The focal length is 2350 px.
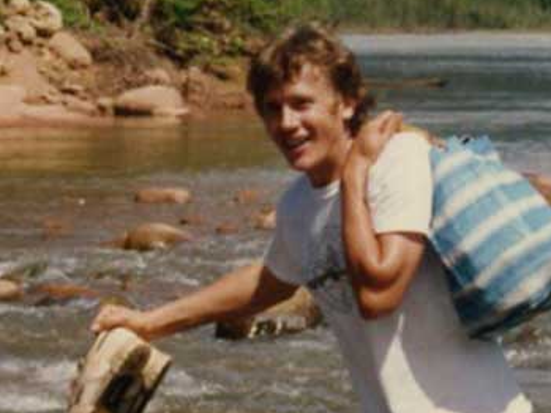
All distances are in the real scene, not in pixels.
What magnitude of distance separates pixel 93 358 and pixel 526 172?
1616cm

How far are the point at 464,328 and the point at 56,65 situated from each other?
25.6m

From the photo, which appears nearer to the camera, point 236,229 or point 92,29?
point 236,229

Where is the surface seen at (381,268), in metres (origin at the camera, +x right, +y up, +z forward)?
(0.20, -0.12, 4.48)

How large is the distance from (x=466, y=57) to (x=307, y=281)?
58.8 meters

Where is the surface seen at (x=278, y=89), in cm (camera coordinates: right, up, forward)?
(1, 23, 463)

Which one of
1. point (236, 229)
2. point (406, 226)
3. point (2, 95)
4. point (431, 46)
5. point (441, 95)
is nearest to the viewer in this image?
point (406, 226)

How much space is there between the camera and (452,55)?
64.9 m

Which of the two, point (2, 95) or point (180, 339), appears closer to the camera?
point (180, 339)

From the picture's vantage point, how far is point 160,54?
108 feet

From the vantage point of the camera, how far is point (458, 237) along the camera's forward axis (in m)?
4.56

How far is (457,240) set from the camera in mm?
4561

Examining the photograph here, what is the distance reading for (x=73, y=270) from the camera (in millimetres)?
13248

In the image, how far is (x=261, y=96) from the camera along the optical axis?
4684 millimetres

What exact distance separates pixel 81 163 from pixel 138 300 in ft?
30.9

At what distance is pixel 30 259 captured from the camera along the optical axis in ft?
46.2

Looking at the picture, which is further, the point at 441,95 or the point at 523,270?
the point at 441,95

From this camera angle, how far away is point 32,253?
47.5 ft

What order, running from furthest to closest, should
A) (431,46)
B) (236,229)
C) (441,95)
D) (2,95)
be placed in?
(431,46), (441,95), (2,95), (236,229)

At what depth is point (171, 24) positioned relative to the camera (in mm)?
33118

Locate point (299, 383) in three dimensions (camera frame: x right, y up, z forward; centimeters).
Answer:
(9, -70, 927)

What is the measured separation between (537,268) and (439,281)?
8.4 inches

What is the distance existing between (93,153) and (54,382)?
13.8m
